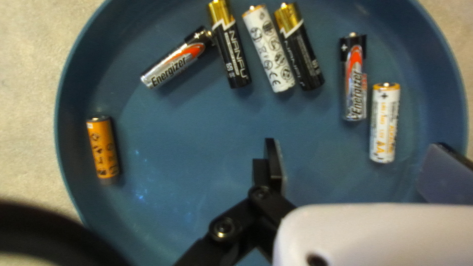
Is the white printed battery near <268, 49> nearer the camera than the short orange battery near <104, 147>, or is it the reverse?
the white printed battery

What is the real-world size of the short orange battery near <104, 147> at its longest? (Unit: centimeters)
4.4 cm

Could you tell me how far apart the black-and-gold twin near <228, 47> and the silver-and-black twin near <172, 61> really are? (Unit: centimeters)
3.4 cm

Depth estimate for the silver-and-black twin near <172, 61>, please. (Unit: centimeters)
15.2 cm

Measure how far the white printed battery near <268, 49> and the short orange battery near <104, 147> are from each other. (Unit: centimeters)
12.5 cm

